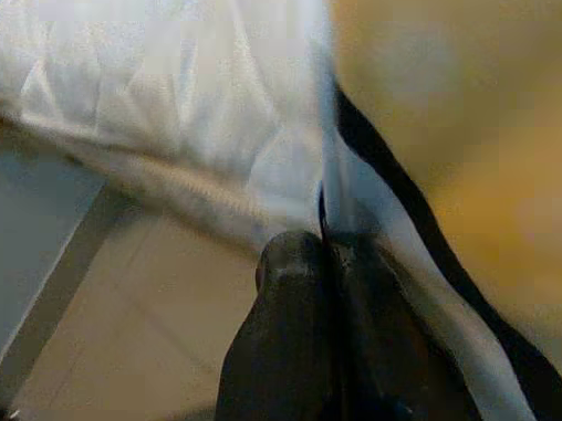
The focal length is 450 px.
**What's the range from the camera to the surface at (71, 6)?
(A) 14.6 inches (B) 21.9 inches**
(A)

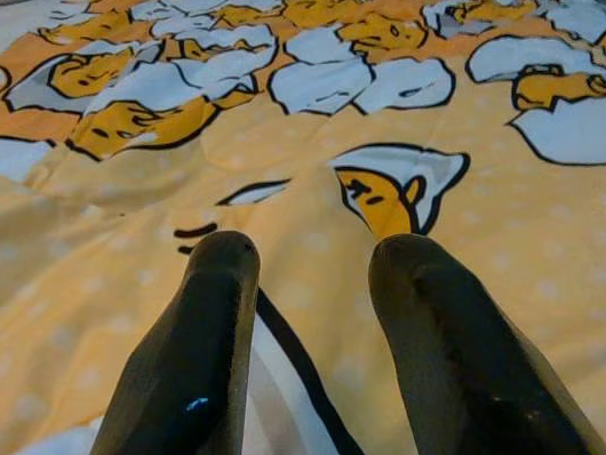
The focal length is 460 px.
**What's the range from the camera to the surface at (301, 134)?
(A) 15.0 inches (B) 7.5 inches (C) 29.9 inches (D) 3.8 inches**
(A)

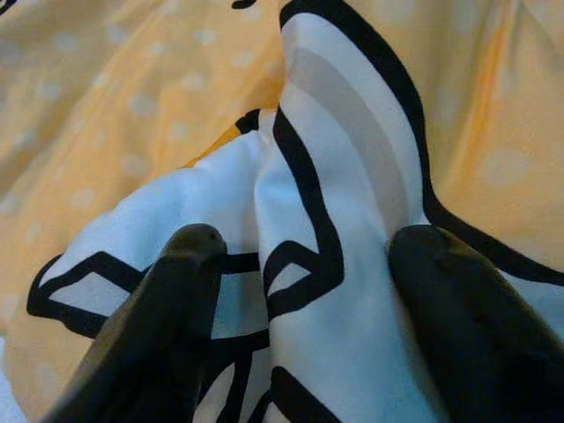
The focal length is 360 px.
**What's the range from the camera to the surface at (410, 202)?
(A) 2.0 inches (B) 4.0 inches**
(B)

